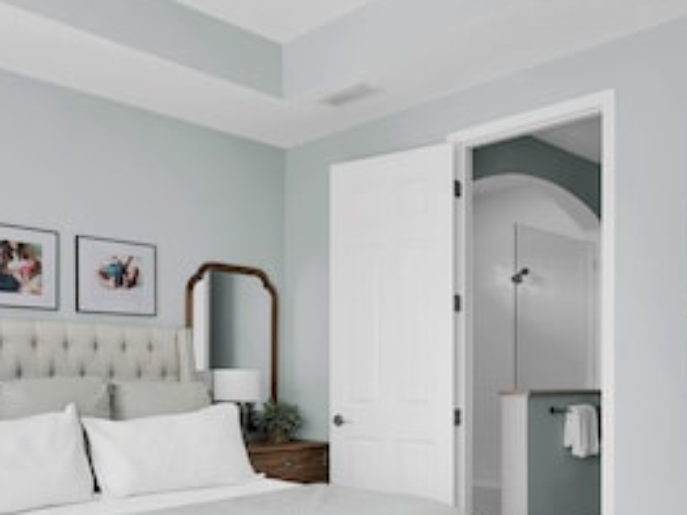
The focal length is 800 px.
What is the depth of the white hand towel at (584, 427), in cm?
517.6
